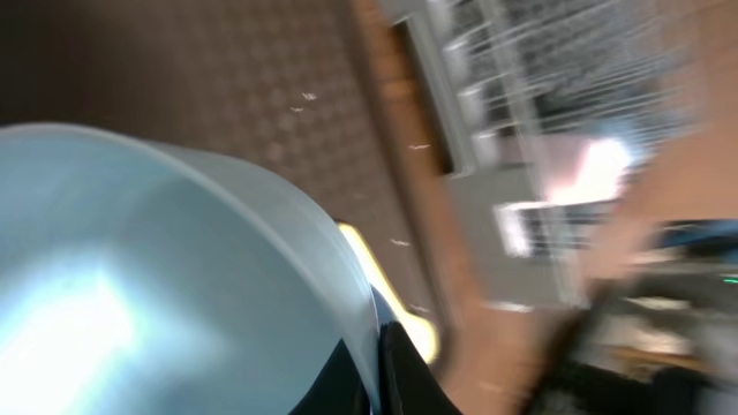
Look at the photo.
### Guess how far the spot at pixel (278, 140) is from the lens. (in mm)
about 274mm

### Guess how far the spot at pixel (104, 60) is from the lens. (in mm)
about 212mm

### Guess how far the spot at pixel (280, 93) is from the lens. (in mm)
about 277mm

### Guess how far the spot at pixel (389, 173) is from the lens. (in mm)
about 336mm

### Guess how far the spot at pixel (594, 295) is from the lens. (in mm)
about 590mm

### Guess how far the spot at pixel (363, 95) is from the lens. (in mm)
about 322mm

